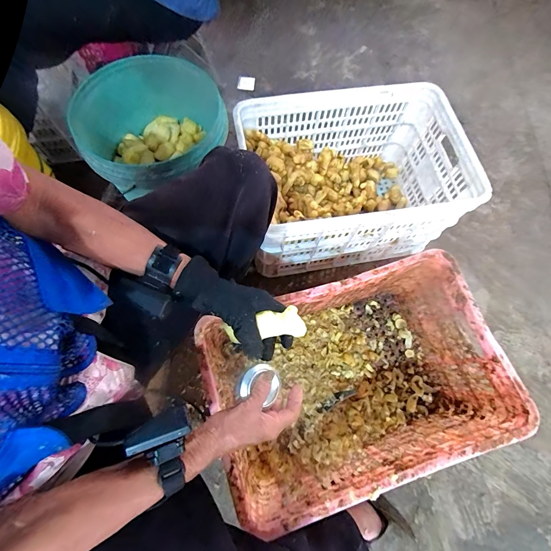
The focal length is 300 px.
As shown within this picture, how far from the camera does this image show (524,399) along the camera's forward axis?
0.526m

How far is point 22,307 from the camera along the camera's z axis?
25.8 cm

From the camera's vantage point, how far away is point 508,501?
2.302 ft

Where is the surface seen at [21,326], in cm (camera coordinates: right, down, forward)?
(-20.6, 4.1, 24.7)

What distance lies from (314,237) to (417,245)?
1.149ft

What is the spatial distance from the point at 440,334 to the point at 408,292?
0.414ft

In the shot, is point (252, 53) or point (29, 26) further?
point (252, 53)

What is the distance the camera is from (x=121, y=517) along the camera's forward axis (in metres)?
0.304

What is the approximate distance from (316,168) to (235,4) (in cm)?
84.9

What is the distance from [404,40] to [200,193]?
131.3 centimetres

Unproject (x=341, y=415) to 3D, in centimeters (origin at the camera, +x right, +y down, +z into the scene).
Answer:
(14.9, 31.4, 68.1)

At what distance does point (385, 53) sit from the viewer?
1.187 metres

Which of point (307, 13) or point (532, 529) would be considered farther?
point (307, 13)

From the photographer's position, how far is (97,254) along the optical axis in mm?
385

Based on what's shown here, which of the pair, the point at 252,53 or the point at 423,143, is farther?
the point at 252,53

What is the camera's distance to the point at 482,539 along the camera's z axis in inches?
26.63

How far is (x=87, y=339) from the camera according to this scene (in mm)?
350

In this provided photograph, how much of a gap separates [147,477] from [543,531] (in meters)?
0.896

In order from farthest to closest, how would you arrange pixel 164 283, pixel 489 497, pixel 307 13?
pixel 307 13, pixel 489 497, pixel 164 283

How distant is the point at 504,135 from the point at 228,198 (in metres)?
1.143

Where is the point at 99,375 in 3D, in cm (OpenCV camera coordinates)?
(-20.4, 11.6, 35.3)

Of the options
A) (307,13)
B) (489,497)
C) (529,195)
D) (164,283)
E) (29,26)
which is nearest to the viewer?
(164,283)

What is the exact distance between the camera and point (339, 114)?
791 millimetres
